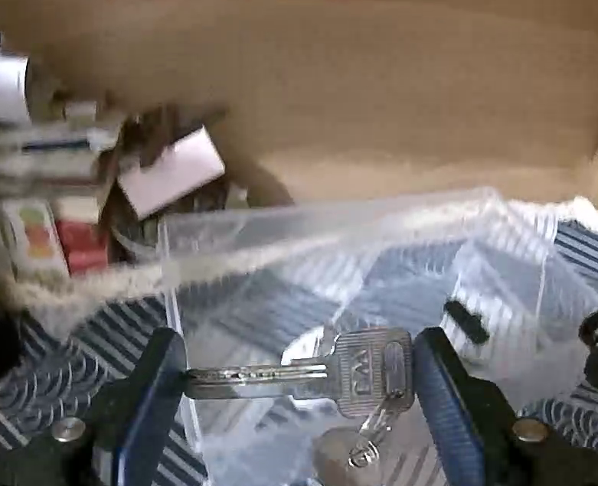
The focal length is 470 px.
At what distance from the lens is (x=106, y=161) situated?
0.907ft

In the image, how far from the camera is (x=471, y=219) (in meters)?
0.369

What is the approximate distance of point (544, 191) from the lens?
484mm

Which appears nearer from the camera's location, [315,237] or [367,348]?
[367,348]

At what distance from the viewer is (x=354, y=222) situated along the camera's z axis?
0.340 meters

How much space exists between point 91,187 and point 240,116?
5.78 inches

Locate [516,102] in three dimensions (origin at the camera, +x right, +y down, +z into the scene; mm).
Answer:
(214, -137, 413)

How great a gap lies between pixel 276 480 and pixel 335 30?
0.315m

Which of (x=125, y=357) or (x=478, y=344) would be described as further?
(x=478, y=344)

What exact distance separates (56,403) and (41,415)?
0.012 m

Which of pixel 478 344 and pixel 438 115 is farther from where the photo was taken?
pixel 438 115

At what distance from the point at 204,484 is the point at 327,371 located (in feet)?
0.497

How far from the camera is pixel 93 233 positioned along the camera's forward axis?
0.292m

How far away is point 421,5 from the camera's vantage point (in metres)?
0.340

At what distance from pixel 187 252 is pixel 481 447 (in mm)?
258

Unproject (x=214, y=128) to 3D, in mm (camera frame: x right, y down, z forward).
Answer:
(-69, -94, 373)

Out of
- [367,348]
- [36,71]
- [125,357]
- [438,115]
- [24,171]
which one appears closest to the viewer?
[367,348]

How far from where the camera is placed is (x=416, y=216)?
1.168ft

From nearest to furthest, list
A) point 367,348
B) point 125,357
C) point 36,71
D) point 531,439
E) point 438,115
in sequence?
point 531,439
point 367,348
point 125,357
point 36,71
point 438,115

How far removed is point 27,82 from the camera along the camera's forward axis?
21.6 centimetres

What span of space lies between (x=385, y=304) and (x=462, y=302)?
6.3cm

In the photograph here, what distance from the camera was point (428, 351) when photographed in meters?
0.108

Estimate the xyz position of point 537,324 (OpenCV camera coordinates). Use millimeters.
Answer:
(178, 63, 317)
